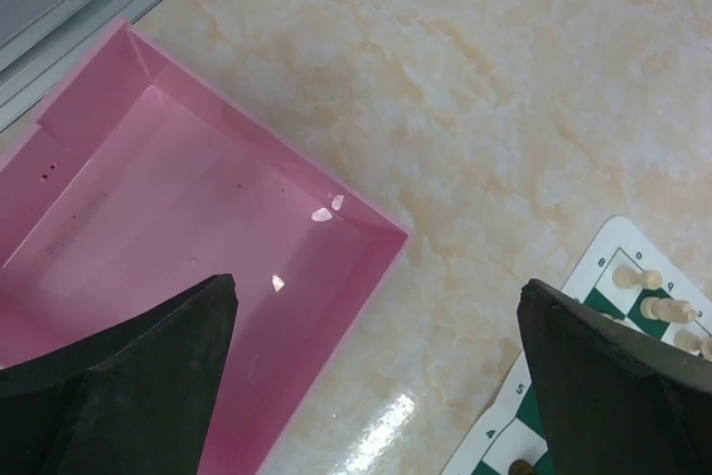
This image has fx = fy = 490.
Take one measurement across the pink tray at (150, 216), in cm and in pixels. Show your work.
Actual span ≈ 16.4 cm
Opposite edges: (4, 157), (323, 365)
Span in the image = sqrt((323 - 4)^2 + (365 - 157)^2) = 381 px
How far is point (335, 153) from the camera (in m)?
0.312
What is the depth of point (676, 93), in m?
0.389
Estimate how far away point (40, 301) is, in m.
0.260
